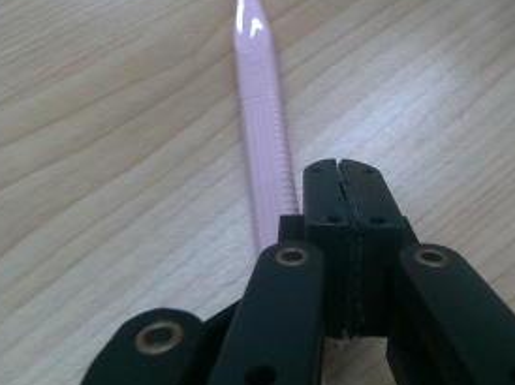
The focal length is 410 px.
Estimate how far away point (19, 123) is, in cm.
12.1
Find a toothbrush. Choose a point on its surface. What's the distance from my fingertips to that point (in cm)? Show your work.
Where the fingertips would meet: at (348, 208), depth ≈ 11.2 cm
Toothbrush: at (262, 117), depth ≈ 12.1 cm
Ahead = object depth − fingertip depth = 12.1 − 11.2 = 0.9 cm
Right of the fingertips ≈ -2.5 cm
Down from the fingertips ≈ -2.7 cm
Total distance = √(ahead² + right² + down²) = √(0.9² + (-2.5)² + (-2.7)²) = 3.8 cm
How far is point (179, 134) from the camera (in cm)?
12.3
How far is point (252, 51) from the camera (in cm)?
13.0
